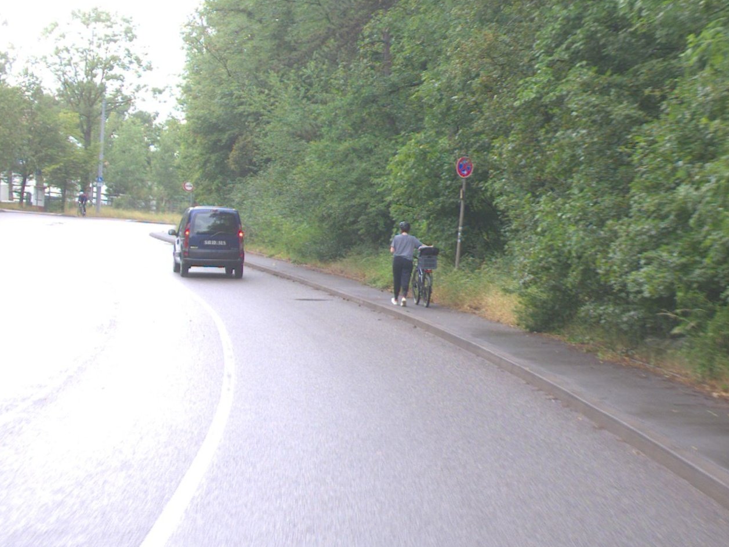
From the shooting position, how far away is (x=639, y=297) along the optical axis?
75.2 feet

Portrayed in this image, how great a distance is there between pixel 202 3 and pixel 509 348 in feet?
159

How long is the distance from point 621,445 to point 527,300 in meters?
17.6

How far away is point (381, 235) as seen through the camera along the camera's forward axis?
5657cm

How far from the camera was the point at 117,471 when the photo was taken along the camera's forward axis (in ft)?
42.8

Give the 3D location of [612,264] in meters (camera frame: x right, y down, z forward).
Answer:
(2.89, -0.10, 23.03)

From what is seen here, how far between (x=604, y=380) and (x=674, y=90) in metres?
3.46

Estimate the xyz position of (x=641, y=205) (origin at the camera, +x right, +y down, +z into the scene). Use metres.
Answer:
(3.12, -0.77, 22.31)

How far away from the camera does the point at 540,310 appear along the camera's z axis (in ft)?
94.7

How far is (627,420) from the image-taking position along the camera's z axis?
52.7 ft

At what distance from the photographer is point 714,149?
20.4 metres

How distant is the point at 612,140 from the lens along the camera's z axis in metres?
23.0

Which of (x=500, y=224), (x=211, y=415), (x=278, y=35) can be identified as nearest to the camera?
(x=211, y=415)

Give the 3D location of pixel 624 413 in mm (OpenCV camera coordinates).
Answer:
(2164, 1153, 16464)

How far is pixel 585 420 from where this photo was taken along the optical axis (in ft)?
54.8

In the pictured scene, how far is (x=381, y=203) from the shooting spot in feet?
165

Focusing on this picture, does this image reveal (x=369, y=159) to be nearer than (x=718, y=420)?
No

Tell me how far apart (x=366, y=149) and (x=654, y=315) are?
29.6m

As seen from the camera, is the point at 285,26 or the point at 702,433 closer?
the point at 702,433

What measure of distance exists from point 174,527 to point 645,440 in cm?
550

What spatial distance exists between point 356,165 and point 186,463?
36.6 m

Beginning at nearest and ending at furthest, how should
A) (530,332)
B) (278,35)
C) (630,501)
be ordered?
(630,501), (530,332), (278,35)

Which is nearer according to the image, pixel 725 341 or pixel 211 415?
pixel 211 415
